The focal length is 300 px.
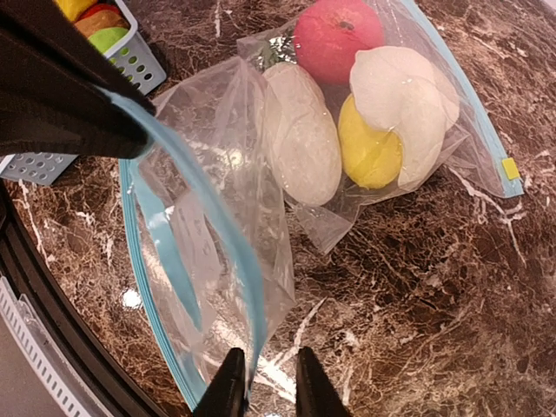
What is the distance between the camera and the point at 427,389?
0.625ft

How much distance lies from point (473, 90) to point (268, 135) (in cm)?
15.8

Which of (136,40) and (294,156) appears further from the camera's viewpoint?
(136,40)

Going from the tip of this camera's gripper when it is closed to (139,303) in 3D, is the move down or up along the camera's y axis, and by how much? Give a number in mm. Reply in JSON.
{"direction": "down", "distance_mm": 34}

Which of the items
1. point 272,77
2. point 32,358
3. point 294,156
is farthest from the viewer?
point 32,358

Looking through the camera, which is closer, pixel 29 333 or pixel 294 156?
pixel 294 156

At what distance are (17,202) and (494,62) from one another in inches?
23.44

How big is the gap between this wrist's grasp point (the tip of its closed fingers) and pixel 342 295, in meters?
0.137

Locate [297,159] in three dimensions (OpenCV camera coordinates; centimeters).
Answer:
(1.7, -3.1, 18.2)

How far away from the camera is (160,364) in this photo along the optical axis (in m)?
0.230

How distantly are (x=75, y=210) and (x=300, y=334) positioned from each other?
25.8 cm

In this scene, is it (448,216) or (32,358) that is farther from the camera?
(32,358)

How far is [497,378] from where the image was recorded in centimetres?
17.9

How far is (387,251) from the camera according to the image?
218 millimetres

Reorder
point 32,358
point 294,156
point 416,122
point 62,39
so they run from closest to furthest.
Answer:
1. point 62,39
2. point 416,122
3. point 294,156
4. point 32,358

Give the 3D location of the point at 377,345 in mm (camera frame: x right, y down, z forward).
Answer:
(84, 107, 206)

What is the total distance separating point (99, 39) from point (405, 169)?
0.287m

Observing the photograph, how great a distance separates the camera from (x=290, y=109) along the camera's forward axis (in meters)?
0.188

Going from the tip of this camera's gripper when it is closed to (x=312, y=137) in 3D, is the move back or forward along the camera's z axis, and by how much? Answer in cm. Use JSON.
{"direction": "forward", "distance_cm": 8.8}

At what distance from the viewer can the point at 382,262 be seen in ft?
0.713

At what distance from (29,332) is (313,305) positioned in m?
0.331

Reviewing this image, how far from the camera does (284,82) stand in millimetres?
196

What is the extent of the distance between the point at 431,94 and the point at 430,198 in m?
0.104

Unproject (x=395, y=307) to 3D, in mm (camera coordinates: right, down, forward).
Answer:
(98, 77, 209)

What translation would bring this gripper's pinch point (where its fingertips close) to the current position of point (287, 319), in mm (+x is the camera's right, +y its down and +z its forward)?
(13, 34, 128)

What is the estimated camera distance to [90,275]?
0.257 m

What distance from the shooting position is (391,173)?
0.190m
